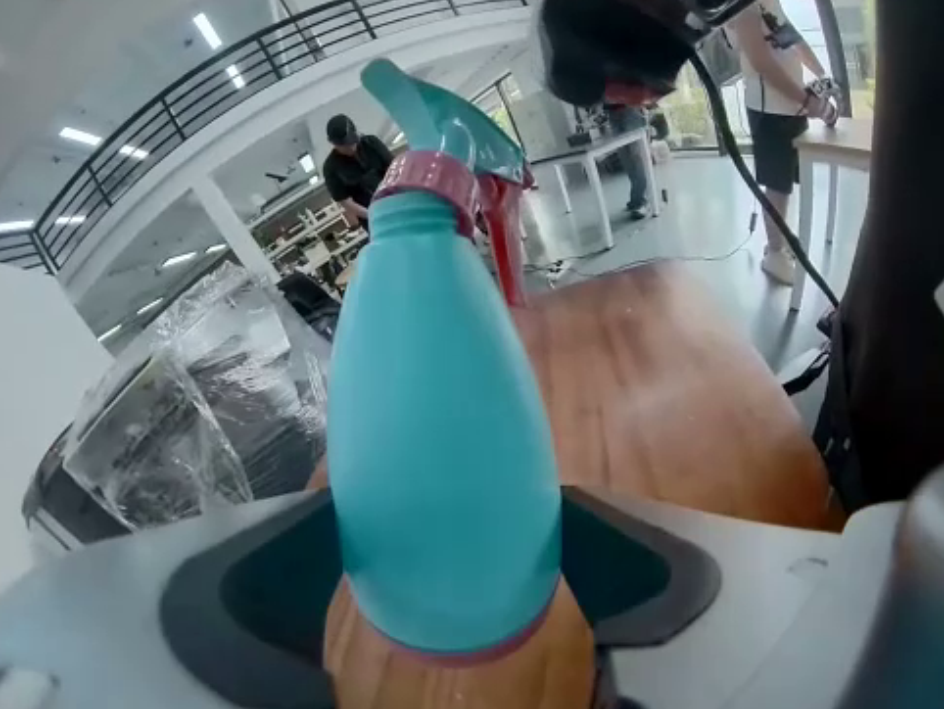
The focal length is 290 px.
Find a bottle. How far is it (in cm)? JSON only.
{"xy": [445, 492], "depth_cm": 6.1}
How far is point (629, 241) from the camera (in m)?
2.004
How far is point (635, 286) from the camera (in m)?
0.420
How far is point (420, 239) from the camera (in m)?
0.071
